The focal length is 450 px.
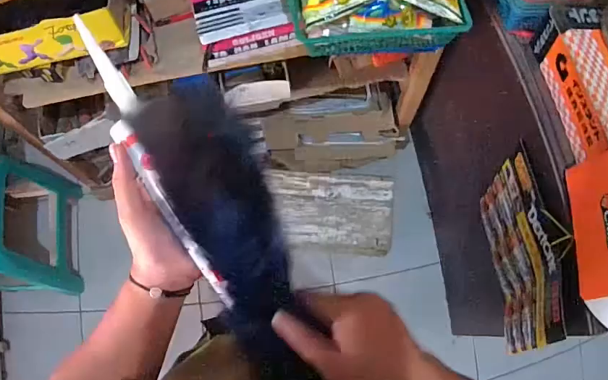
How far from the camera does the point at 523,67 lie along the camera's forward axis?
68.2cm

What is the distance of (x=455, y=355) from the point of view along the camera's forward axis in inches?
52.78

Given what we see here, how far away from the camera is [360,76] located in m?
1.074

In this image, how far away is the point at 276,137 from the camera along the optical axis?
1.203 meters

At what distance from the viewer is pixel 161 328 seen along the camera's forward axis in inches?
13.51

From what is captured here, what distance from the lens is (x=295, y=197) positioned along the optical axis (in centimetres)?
116.8

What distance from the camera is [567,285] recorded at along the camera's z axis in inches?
24.05

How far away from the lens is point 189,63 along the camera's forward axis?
30.87 inches

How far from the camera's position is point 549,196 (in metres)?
0.677
